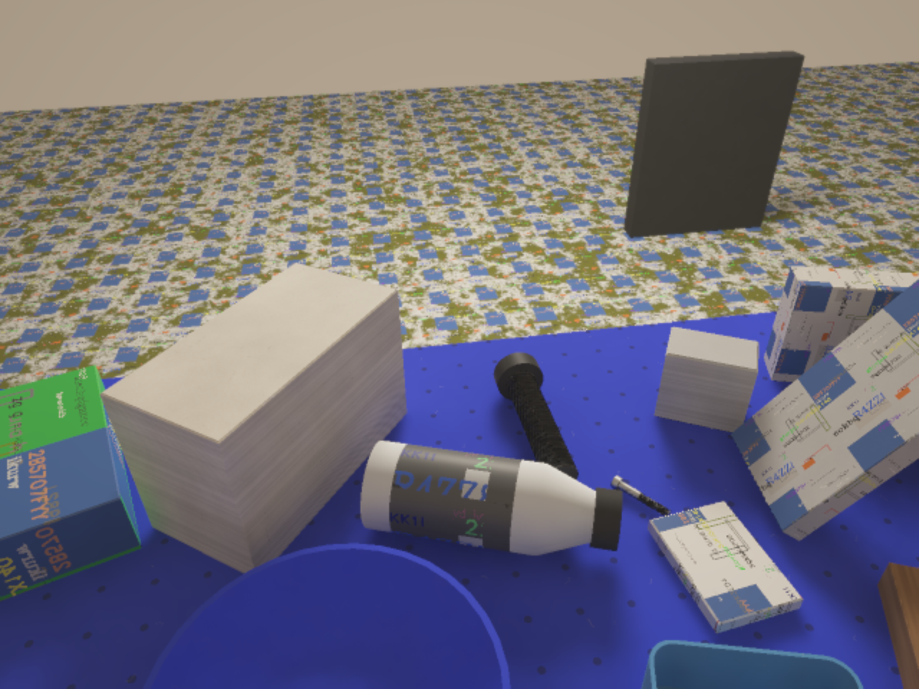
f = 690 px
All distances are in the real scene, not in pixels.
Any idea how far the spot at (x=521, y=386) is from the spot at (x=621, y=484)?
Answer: about 3in
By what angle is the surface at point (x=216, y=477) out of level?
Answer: about 90 deg
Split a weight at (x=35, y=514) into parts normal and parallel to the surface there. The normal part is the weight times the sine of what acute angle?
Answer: about 90 deg
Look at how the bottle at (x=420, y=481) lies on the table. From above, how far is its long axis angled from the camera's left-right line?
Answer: about 12 deg
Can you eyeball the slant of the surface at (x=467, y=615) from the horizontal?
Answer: about 61 deg
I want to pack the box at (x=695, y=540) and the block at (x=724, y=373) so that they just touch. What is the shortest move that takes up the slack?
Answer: about 3in
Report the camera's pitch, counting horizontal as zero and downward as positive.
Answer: about 35 deg
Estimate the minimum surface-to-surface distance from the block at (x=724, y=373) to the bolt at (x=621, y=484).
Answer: about 3in
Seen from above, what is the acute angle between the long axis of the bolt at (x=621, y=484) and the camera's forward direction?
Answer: about 45 deg
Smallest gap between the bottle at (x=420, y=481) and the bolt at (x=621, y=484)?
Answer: about 1in
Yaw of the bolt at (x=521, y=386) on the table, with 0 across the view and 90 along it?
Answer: about 79 deg
